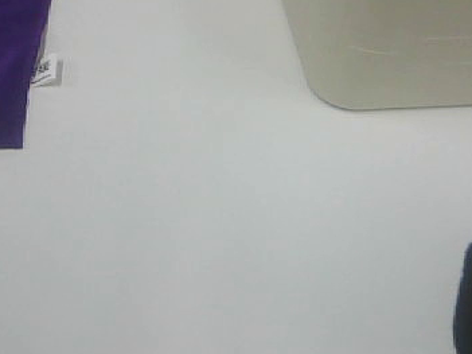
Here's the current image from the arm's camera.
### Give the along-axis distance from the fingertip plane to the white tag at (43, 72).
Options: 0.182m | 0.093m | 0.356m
0.356m

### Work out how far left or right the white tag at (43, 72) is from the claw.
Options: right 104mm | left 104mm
left 104mm

